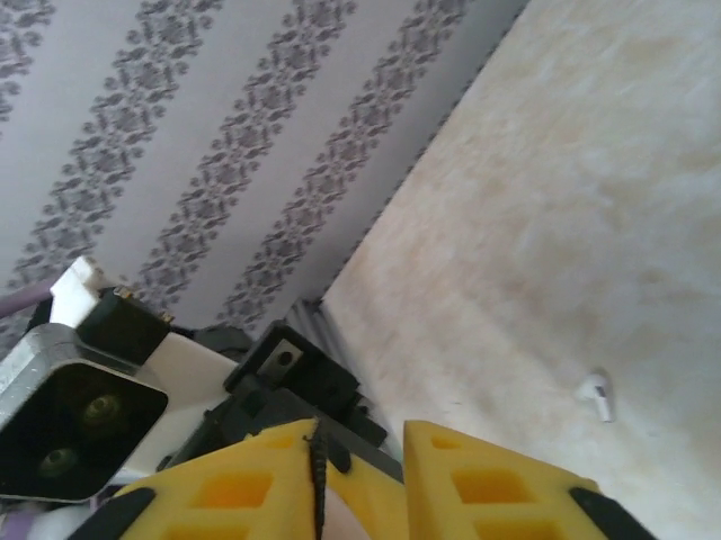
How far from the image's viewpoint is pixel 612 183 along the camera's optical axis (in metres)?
0.38

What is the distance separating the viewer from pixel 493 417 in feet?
1.24

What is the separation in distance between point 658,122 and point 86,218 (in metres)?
0.65

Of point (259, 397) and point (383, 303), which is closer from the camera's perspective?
point (259, 397)

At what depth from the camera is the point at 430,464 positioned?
0.07m

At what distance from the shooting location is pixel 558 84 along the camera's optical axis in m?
0.47

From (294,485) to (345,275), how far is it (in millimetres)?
592

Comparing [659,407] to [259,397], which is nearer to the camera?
[259,397]

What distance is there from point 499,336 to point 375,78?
408 mm

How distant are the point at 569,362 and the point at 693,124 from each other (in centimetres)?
21.0

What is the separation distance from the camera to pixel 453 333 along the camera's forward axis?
448 mm

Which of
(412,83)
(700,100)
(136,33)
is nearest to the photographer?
(700,100)

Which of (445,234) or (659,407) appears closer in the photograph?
(659,407)

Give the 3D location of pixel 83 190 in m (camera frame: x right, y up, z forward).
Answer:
(-0.353, 0.107, 0.559)

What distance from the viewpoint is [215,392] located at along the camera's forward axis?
0.562 feet

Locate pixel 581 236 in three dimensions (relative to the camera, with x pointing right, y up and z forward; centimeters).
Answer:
(19.0, 3.3, 37.9)

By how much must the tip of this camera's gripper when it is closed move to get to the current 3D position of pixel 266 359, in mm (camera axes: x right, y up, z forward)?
(-37, 3, 77)

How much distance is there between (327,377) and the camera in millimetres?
178

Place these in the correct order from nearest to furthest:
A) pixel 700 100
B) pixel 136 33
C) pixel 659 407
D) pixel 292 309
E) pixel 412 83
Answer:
1. pixel 659 407
2. pixel 700 100
3. pixel 136 33
4. pixel 412 83
5. pixel 292 309

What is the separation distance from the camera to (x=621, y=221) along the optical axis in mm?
357

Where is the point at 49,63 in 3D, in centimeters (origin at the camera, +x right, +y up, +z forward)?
(-34.6, 23.5, 48.6)

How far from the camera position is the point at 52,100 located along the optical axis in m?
0.50

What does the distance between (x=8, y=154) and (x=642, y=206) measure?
66.3cm

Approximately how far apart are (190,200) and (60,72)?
201 millimetres

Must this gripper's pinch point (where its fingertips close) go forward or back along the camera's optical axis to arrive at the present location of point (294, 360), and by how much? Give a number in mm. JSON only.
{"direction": "forward", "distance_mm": 81}

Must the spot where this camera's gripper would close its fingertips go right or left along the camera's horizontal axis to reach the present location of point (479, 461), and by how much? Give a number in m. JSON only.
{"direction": "right", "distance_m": 0.018}

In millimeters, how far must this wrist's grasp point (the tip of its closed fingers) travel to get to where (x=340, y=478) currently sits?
38
